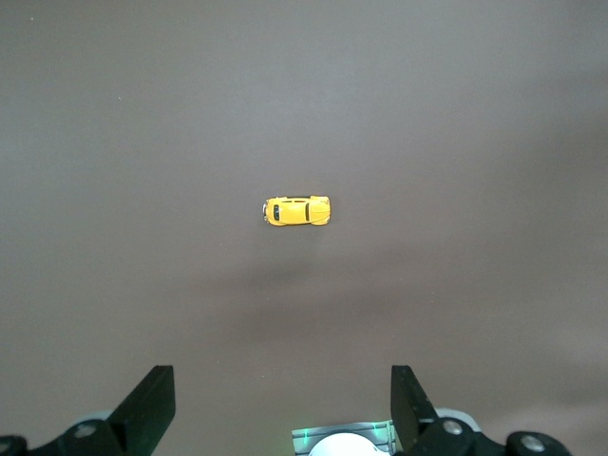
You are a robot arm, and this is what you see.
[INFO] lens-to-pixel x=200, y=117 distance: 23.5 inches
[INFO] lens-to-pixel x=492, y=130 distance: 23.6 inches
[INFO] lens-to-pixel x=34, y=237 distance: 24.9 inches
